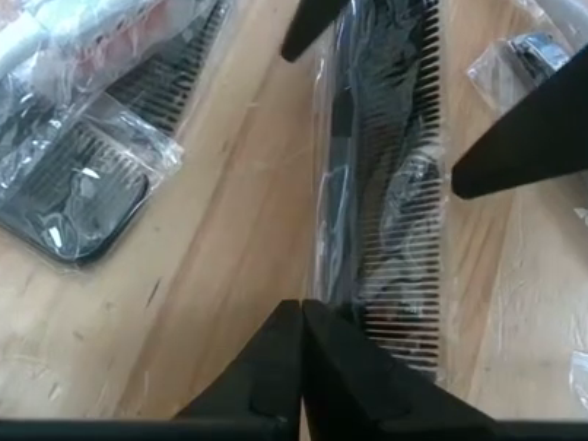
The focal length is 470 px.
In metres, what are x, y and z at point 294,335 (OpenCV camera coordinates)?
(0.000, 0.020, 0.083)

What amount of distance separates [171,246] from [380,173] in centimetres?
5.3

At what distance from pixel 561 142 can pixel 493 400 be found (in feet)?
0.222

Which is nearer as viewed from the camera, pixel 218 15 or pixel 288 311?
pixel 288 311

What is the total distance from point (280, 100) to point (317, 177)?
0.023 metres

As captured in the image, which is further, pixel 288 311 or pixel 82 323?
pixel 82 323

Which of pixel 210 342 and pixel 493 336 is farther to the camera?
pixel 493 336

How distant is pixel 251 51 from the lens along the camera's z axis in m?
0.127

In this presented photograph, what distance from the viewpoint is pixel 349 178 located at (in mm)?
121

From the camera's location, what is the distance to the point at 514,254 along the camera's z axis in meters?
0.137

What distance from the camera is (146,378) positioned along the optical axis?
0.107m

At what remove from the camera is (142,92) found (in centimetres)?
11.5

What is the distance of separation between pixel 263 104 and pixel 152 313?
0.197 ft

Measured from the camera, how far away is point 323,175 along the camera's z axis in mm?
125

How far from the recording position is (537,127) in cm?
9.9

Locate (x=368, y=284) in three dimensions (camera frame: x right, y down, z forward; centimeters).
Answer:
(1.8, 1.5, 11.4)

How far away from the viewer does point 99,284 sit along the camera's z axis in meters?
0.124

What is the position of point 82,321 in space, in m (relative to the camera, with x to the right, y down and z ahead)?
(-0.056, 0.027, 0.121)

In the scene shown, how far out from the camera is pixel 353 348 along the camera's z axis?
7.8 centimetres

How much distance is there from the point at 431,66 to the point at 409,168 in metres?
0.025

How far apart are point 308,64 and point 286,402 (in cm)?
9.5
